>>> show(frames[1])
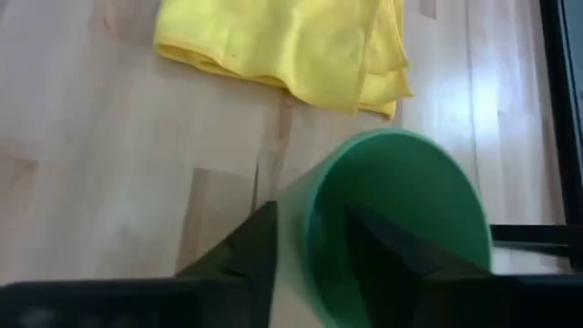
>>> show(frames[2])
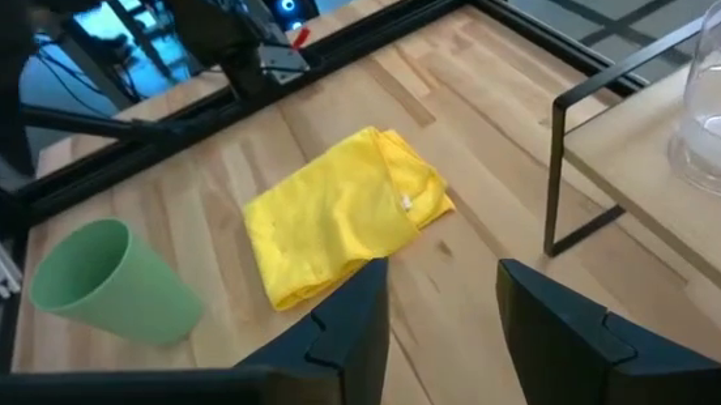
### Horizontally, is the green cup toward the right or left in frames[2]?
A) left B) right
A) left

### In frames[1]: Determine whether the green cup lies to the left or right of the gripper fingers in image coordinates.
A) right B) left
A) right

